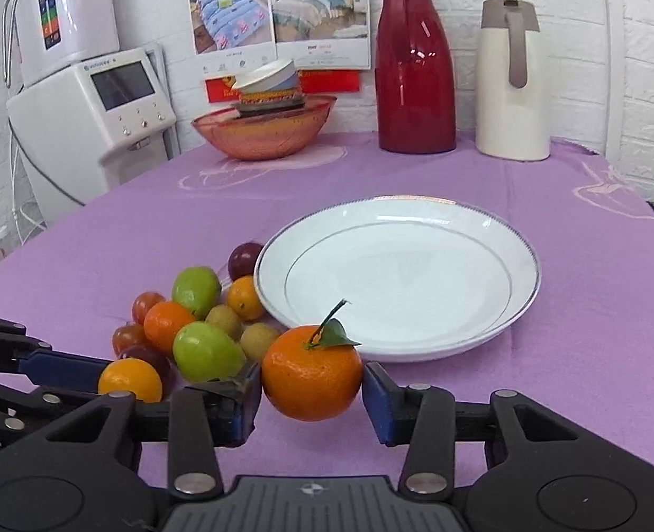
**What depth does the camera see the surface at 592,11 at (cm)?**
45.3

**what depth is the surface at 541,127 at
(Unit: cm)**
51.2

**What's the z-distance of the surface at 501,439 from the camera (cm)?**
7.0

**Check whether the surface at 71,261 lies at a greater depth than the surface at 565,144. Yes or no?**
No

**How far is the surface at 99,67 from where the picture was taken (cm)?**
66.4

**So how far is the surface at 592,11 from the surface at 71,261 (cm)?**
88.0

